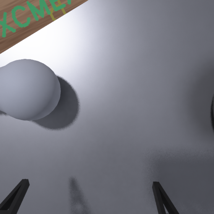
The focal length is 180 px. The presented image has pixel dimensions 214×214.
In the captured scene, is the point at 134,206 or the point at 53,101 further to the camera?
the point at 134,206

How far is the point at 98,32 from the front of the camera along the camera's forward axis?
0.525ft

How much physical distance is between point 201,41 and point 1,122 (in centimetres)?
20.2

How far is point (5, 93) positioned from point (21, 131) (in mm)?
60

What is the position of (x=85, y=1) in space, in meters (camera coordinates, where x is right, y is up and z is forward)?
(-0.020, 0.096, 0.160)

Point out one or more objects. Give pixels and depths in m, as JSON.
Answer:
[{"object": "bulb", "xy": [28, 89], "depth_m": 0.116}]

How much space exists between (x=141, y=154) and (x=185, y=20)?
0.438ft

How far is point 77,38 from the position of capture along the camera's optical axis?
0.524 feet

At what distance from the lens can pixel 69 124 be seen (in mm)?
165

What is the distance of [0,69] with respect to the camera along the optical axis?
4.85 inches

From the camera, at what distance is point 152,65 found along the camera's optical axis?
16.5cm

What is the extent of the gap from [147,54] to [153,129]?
0.234ft

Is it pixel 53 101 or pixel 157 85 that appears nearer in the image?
pixel 53 101

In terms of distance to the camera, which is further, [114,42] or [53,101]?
[114,42]

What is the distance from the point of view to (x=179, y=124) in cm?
17.1

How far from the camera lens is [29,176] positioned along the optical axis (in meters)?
0.167

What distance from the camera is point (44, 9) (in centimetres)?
15.9

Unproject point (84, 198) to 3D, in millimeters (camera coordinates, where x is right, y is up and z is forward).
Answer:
(-23, -89, 172)
